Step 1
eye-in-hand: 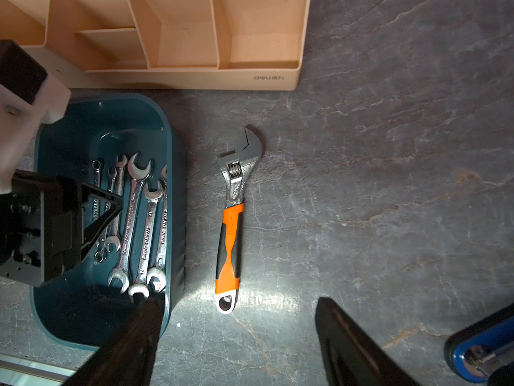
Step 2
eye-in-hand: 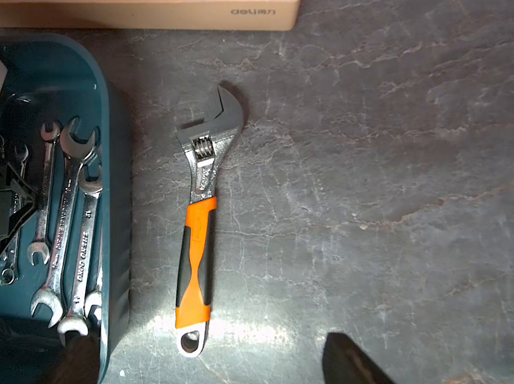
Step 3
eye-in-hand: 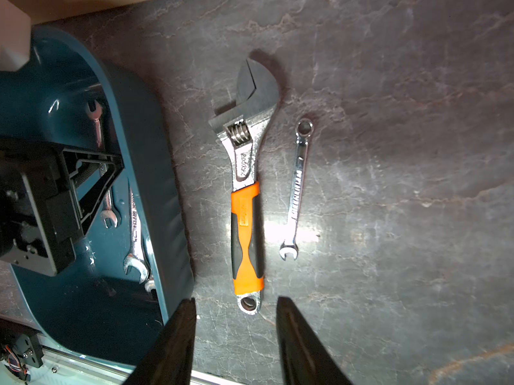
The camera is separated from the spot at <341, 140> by sixteen centimetres.
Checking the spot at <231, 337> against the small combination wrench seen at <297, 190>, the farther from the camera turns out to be the spot at <231, 337>.
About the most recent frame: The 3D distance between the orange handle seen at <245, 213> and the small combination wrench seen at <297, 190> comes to four centimetres.
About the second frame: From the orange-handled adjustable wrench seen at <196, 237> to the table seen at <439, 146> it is twenty centimetres.
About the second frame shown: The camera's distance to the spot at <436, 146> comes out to twenty-six centimetres.
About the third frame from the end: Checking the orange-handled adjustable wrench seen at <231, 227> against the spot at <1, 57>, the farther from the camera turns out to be the orange-handled adjustable wrench seen at <231, 227>.
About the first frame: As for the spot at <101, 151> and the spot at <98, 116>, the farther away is the spot at <101, 151>.
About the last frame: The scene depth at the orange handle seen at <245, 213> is eighteen centimetres.
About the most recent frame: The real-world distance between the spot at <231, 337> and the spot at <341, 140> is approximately twenty-two centimetres.
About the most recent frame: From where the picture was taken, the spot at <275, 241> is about nineteen centimetres away.
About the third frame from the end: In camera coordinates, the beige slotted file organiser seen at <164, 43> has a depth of twenty-four centimetres.
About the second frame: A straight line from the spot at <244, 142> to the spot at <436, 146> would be fourteen centimetres long.
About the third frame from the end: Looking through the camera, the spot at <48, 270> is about fourteen centimetres away.
